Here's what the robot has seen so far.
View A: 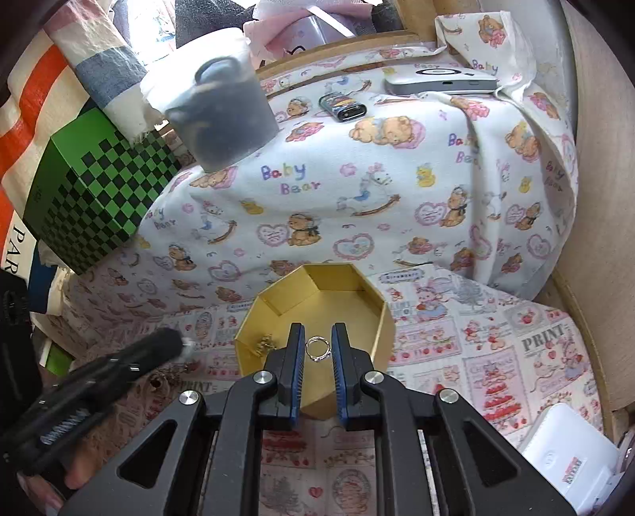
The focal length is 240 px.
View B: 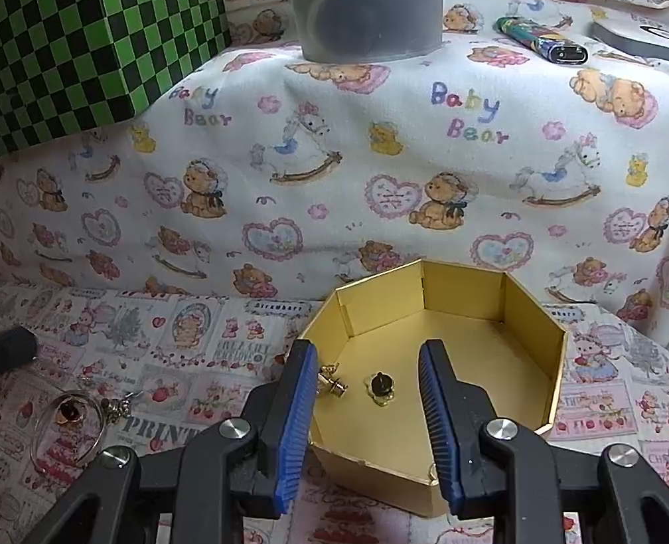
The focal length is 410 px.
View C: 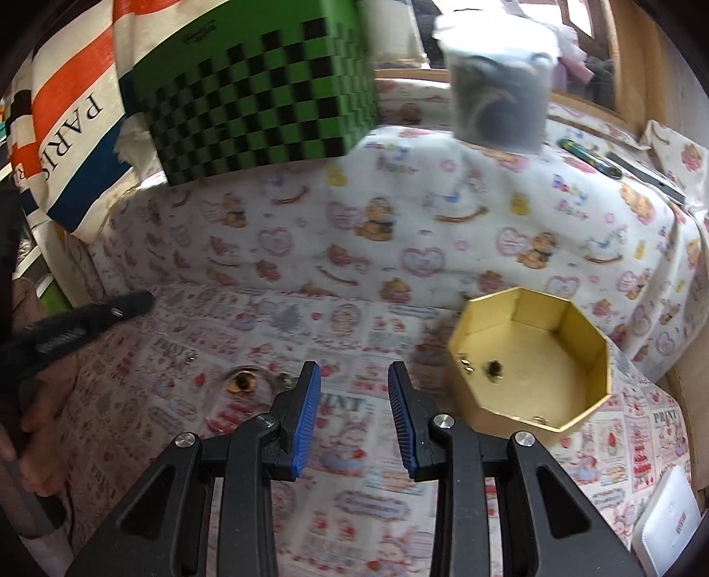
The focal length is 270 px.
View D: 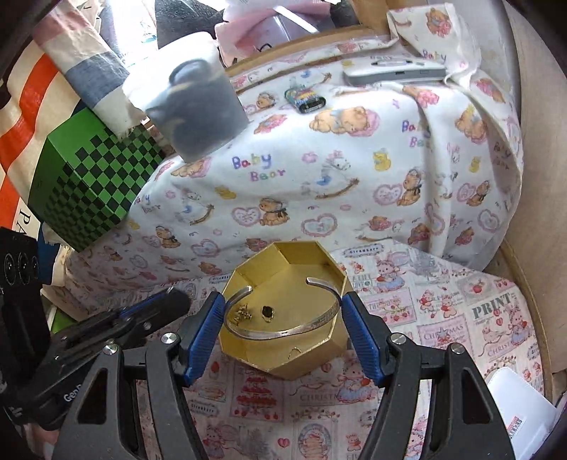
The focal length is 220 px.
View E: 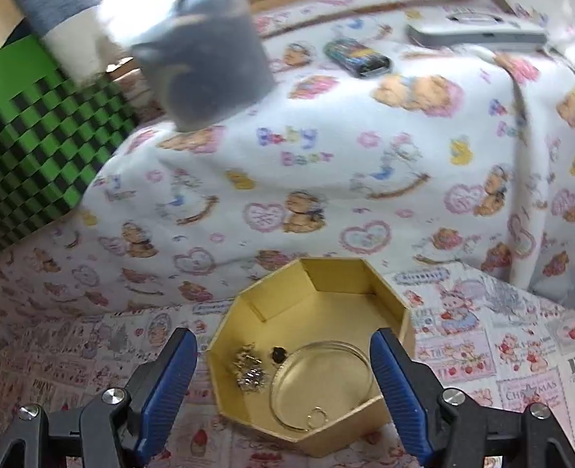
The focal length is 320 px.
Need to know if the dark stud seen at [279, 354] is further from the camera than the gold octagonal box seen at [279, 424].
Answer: yes
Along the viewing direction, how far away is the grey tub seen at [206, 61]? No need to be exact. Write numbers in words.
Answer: six inches
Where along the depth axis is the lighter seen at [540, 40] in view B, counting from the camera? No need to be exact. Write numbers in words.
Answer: six inches
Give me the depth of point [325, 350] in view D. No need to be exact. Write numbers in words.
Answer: five inches
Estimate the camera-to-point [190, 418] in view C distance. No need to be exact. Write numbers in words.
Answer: seven inches
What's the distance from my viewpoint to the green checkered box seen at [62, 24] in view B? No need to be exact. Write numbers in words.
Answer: five inches
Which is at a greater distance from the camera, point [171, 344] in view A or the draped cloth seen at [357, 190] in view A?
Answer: the draped cloth seen at [357, 190] in view A
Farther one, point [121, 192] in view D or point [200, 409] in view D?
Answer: point [121, 192] in view D
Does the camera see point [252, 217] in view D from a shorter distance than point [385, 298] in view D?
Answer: no
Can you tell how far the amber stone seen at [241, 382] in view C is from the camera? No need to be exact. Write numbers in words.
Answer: eight inches
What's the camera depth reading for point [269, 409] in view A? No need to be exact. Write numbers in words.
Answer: three inches
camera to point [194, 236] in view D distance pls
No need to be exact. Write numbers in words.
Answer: nine inches
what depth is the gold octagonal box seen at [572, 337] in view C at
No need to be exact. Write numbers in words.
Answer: seven inches
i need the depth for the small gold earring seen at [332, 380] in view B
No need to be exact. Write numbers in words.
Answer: eight inches
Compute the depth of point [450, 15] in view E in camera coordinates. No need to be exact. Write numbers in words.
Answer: seven inches
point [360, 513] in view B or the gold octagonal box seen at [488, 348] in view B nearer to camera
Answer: point [360, 513] in view B
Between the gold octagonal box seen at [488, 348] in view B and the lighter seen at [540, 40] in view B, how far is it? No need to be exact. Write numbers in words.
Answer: seven inches
